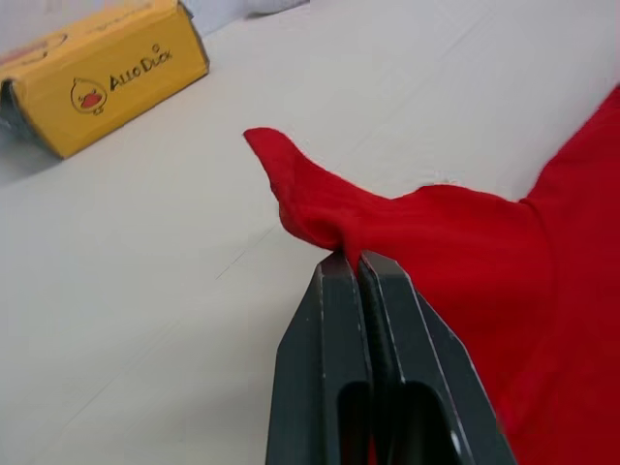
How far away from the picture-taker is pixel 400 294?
0.07 m

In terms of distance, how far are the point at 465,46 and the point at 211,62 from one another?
0.30 metres

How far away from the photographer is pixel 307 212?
0.332ft

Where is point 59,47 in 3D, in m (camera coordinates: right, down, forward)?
(-0.232, -0.169, 0.347)

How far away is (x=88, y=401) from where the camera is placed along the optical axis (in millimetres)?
169

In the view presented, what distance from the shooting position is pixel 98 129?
36.7 centimetres

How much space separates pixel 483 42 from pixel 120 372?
1.279ft

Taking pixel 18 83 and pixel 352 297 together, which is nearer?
pixel 352 297

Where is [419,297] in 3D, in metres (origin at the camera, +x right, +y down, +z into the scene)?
(0.020, 0.012, 0.069)

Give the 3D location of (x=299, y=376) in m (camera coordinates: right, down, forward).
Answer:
(-0.002, 0.022, 0.058)

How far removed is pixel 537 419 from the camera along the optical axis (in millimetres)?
120

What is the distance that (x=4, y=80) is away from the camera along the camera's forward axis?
1.042ft

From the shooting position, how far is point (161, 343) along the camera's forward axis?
18.3 cm

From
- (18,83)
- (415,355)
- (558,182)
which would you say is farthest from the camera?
(18,83)

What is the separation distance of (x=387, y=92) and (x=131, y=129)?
0.27 meters

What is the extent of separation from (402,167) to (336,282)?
0.18 m

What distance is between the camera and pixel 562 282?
0.487 feet

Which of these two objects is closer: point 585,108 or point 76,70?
point 585,108

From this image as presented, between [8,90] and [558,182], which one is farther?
[8,90]

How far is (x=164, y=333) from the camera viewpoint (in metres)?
0.19

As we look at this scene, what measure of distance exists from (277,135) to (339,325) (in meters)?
0.07

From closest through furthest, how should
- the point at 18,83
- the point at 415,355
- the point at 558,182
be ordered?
the point at 415,355, the point at 558,182, the point at 18,83

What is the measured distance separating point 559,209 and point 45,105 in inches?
15.71
